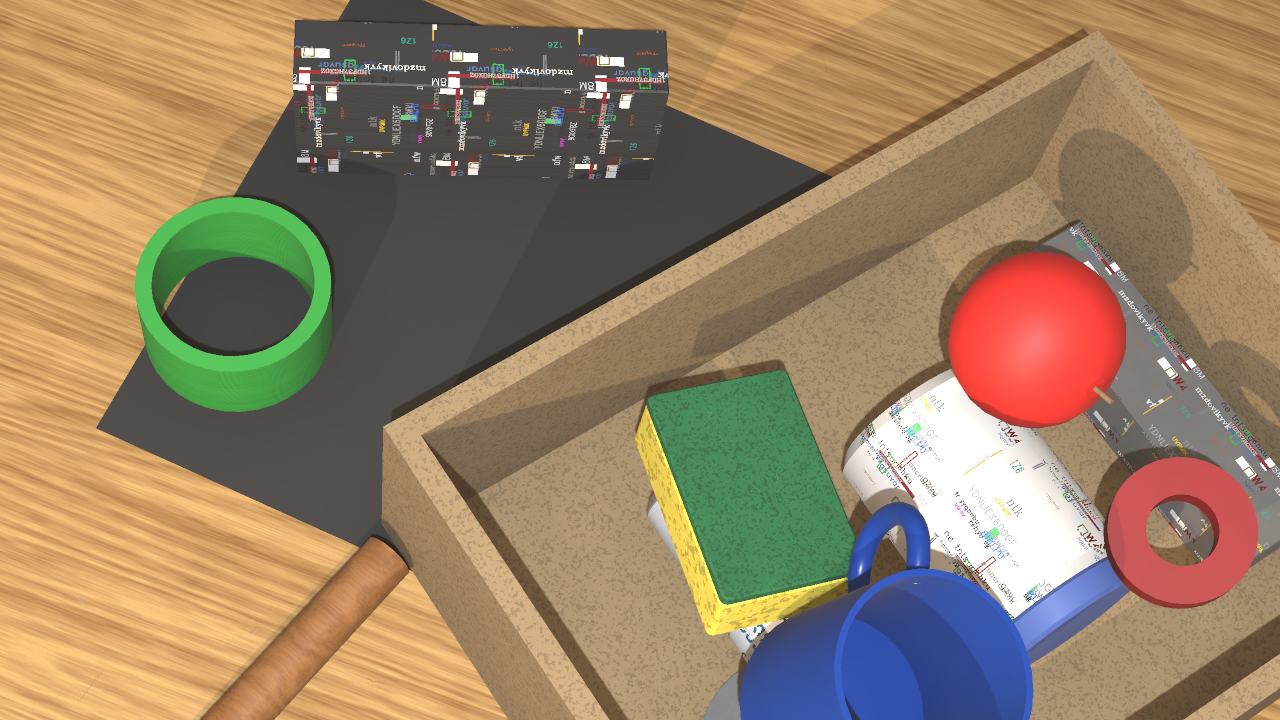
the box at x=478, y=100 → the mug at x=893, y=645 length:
32.8 cm
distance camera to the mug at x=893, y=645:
103.0 cm
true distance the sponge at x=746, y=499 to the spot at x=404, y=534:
16.4 cm
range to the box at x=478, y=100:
112.4 cm
